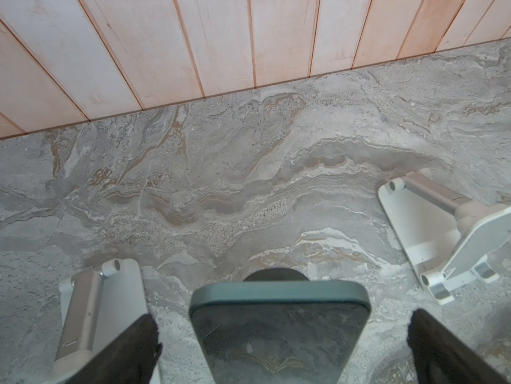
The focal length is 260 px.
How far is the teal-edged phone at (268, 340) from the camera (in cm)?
11.3
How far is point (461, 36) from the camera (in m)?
0.38
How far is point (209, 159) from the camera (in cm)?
28.8
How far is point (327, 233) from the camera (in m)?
0.26
